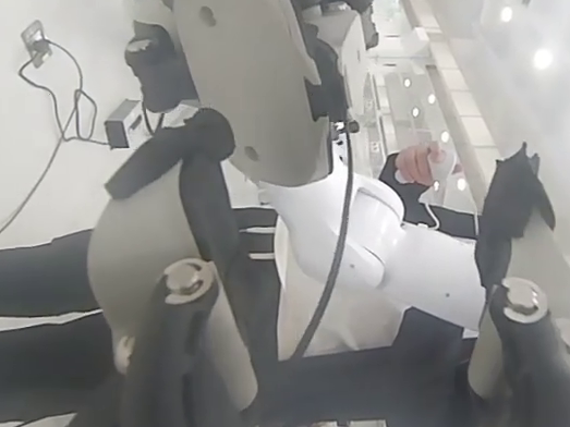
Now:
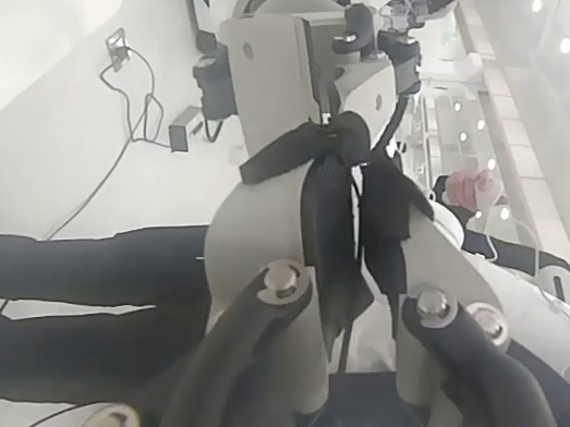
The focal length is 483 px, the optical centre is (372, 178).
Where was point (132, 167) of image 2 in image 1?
[67, 168]
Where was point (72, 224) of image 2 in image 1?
[5, 234]
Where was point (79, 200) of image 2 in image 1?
[10, 209]
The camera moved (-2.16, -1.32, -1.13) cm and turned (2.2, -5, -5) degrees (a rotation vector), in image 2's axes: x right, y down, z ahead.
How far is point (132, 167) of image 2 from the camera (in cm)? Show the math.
Same point in image 1: (67, 168)
Lens distortion: small
Without the rotation = (67, 168) rotated by (-2.2, 5, 5) degrees = (124, 163)
Parallax in x = 124 − 132 = -8 px, too small to triangulate
Depth ≈ 185.9 cm
